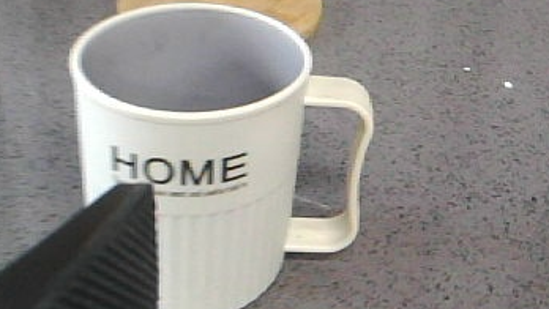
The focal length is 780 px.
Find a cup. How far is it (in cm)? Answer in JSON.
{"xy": [191, 90], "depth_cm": 32.8}
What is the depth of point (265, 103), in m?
0.256
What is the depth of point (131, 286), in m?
0.103
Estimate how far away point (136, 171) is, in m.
0.257
